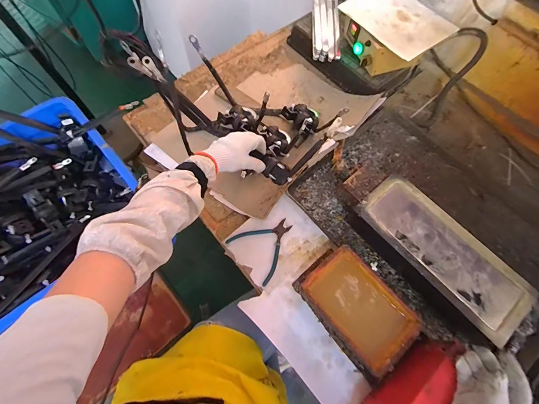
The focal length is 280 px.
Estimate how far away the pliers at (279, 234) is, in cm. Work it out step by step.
Edges: (285, 218), (262, 287)
Physical size parallel to the image plane ≈ 16.2 cm
Apparent size = √((285 − 262)² + (287 − 218)²) = 73 px
Depth = focal length × physical size / apparent size = 280 × 16.2 / 73 = 62.1 cm
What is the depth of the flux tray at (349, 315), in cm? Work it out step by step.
Edges: (311, 265), (401, 357)
Physical size parallel to the image plane ≈ 25.2 cm
Apparent size = √((401 − 311)² + (357 − 265)²) = 129 px
Depth = focal length × physical size / apparent size = 280 × 25.2 / 129 = 54.7 cm
